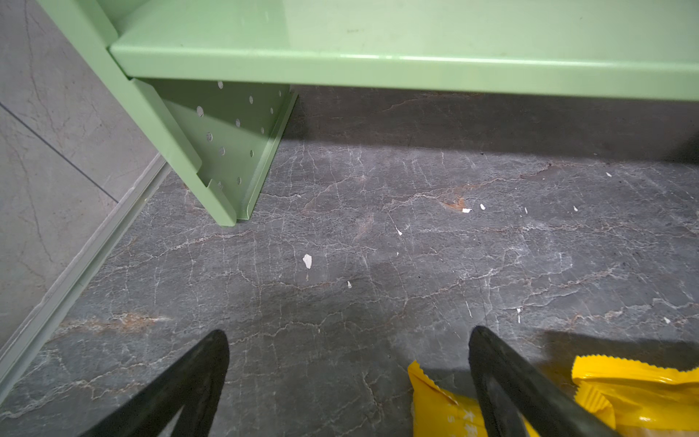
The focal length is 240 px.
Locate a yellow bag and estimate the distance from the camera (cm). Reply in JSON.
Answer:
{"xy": [434, 400], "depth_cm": 11.5}

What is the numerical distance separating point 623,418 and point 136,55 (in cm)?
24.7

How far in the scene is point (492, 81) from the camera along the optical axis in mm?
84

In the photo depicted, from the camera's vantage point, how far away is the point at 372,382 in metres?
0.14

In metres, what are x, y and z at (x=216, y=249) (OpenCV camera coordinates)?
(-0.100, 0.029, 0.184)

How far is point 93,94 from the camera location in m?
0.23

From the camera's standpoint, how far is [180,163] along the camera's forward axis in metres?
0.14

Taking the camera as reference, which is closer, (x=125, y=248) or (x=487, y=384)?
(x=487, y=384)

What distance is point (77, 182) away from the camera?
22.8cm

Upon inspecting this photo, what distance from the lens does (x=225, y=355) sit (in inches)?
3.80

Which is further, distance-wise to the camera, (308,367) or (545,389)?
(308,367)

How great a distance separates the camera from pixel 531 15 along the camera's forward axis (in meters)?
0.10

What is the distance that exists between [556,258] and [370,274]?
0.13 metres

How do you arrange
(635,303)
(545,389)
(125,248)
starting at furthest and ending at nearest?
(125,248)
(635,303)
(545,389)

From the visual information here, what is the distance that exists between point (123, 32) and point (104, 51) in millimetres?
11

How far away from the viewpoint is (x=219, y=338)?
9.2 cm

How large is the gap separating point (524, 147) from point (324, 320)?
23.6 cm

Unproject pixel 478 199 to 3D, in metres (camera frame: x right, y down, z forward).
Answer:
(0.108, -0.008, 0.203)
